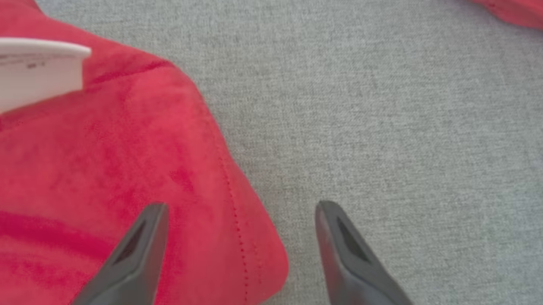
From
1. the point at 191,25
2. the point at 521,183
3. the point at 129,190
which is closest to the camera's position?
the point at 129,190

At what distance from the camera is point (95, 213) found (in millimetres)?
127

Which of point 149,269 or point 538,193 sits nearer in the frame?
point 149,269

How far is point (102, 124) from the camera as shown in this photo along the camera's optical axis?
0.134 meters

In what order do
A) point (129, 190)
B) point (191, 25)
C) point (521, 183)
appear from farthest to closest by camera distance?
point (191, 25) → point (521, 183) → point (129, 190)

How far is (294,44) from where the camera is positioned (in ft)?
0.569

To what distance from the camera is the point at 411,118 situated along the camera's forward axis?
16.0 centimetres

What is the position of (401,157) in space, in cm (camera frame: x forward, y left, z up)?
(15.3, -5.3, -0.2)

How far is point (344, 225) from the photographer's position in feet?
0.319

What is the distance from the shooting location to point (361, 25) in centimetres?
17.9

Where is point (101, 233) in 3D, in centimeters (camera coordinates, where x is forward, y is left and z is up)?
(12.7, 6.1, -2.9)

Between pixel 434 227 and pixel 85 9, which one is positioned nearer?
pixel 434 227

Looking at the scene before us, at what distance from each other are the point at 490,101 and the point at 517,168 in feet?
0.102

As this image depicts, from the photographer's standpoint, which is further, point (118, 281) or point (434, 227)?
point (434, 227)

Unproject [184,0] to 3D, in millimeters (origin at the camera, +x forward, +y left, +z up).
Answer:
(183, 41, 72)

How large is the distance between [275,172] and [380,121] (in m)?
0.049

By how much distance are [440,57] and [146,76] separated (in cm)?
12.7

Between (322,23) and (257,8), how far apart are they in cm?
3.1

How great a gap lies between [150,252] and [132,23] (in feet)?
0.417

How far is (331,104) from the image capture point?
0.161 meters

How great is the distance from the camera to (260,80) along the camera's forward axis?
0.165m

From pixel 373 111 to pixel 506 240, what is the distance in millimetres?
73

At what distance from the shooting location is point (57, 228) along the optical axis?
0.129 meters
